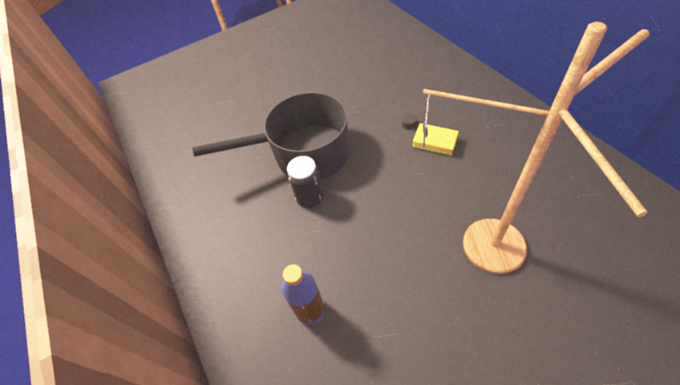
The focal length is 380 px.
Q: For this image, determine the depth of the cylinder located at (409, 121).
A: ~100.3 cm
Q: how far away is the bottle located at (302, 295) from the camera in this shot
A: ~64.2 cm
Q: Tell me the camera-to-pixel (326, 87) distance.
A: ~115.7 cm
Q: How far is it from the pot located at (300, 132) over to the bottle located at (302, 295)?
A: ~53.0 cm
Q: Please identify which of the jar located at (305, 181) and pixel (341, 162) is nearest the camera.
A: the jar located at (305, 181)
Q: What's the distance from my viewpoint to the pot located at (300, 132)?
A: ~105.0 cm
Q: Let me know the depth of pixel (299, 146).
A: ~102.0 cm
